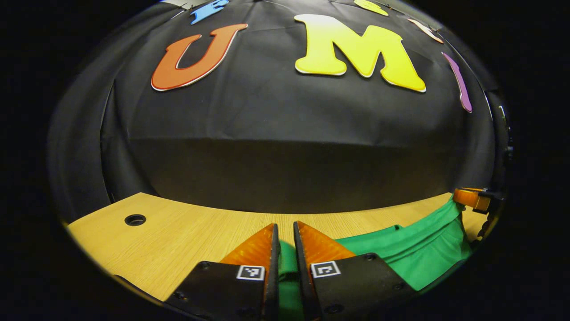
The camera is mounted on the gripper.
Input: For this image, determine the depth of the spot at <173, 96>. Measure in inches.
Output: 8.4 inches
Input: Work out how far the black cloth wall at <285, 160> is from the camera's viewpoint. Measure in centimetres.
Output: 23.7 centimetres
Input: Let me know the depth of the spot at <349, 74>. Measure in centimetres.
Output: 21.4 centimetres
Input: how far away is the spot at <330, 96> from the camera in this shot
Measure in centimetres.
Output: 21.8 centimetres
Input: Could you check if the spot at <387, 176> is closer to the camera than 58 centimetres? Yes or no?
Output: yes
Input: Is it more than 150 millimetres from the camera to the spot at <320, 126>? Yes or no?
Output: yes
